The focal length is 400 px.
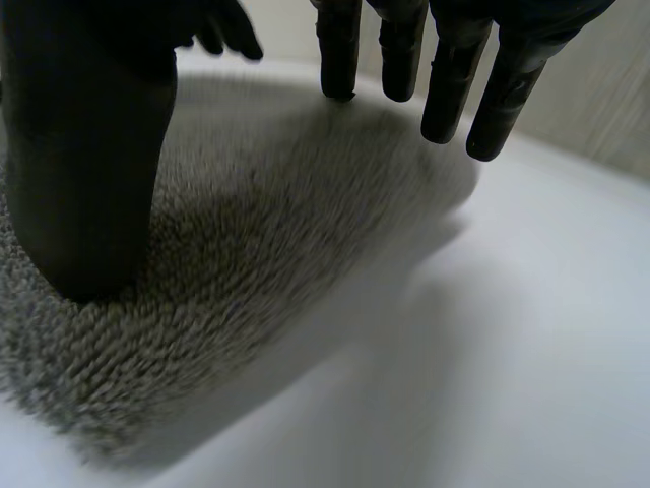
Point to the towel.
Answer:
(264, 224)

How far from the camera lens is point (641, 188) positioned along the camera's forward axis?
0.503m

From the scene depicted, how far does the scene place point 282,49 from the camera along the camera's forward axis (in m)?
0.791

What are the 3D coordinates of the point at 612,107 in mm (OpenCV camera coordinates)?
(391, -179, 531)

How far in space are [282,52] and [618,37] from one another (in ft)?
1.808

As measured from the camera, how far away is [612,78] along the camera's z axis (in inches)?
20.64

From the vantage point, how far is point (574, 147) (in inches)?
22.62

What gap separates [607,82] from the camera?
1.736 ft

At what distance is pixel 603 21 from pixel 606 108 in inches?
4.32

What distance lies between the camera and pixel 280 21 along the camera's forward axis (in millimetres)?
759

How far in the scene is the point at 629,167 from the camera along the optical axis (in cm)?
53.3

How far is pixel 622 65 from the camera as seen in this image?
0.514 metres

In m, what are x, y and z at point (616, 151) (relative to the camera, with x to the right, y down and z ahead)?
(0.402, -0.120, 0.538)
